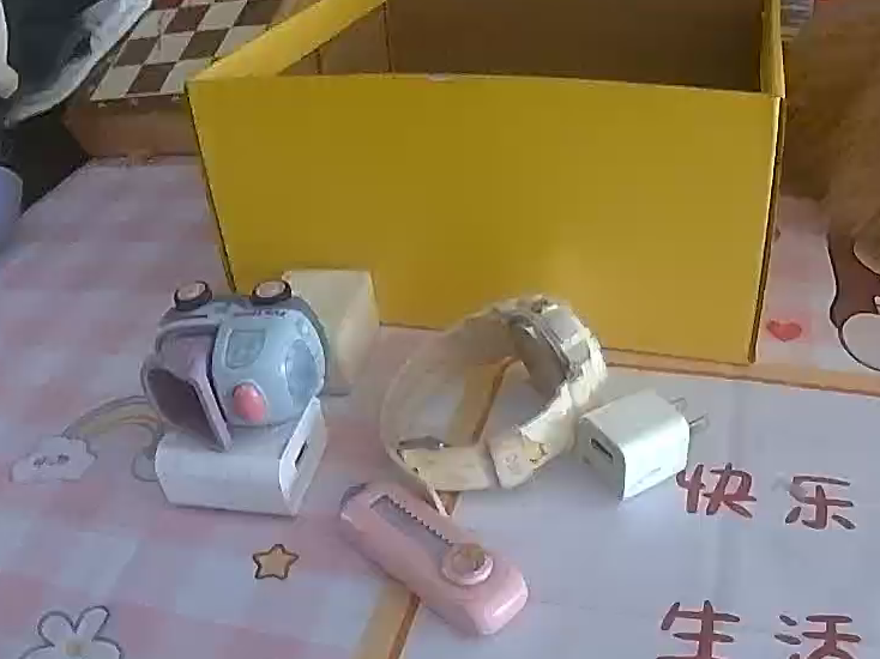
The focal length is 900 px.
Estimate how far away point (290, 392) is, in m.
0.290
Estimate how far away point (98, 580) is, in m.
0.290
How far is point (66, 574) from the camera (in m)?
0.293
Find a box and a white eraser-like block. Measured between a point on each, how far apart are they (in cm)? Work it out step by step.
Box: at (456, 134), depth: about 31.9 cm
White eraser-like block: at (270, 470), depth: about 29.5 cm
Offset across the image: about 13.9 cm
Depth offset = 31.9 - 29.5 = 2.4 cm
Straight-line distance = sqrt(offset across the image^2 + depth offset^2) = sqrt(13.9^2 + 2.4^2) = 14.1 cm
